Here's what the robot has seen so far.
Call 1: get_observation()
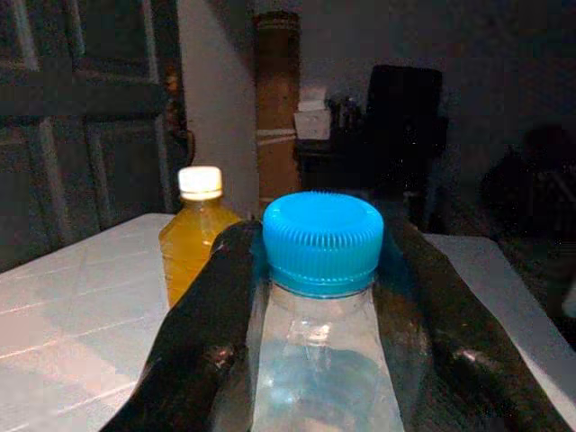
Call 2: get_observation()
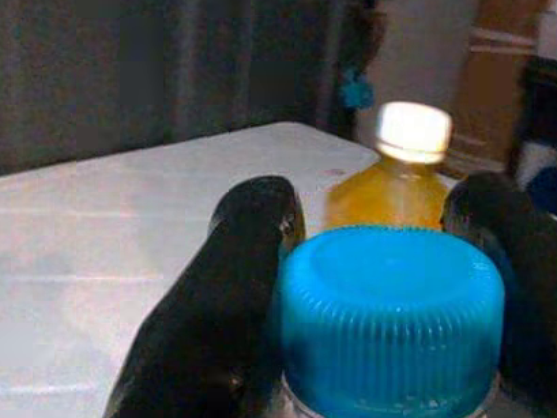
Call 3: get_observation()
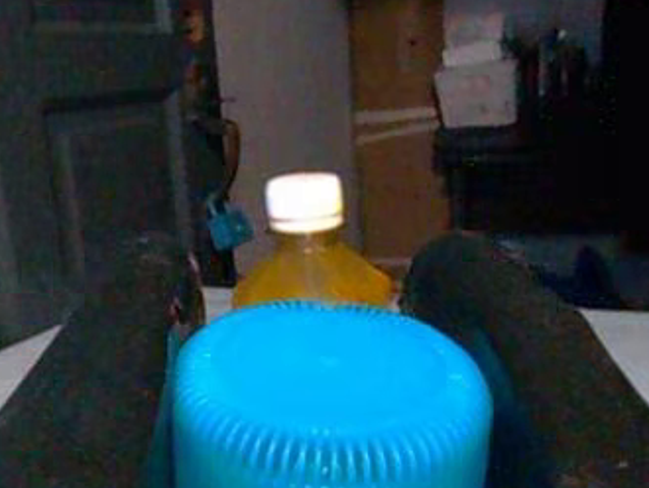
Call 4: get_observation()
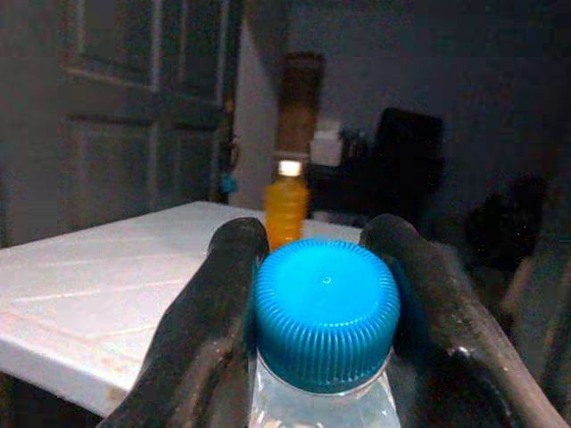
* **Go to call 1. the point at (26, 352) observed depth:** 15 in
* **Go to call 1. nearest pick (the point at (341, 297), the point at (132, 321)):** The point at (341, 297)
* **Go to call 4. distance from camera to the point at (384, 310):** 3 in
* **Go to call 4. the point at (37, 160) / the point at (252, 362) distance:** 28 in
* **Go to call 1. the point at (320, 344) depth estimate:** 3 in
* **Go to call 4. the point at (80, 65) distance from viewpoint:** 27 in
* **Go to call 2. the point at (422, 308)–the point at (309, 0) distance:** 35 in
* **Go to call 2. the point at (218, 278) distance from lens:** 3 in
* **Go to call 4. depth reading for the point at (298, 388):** 3 in
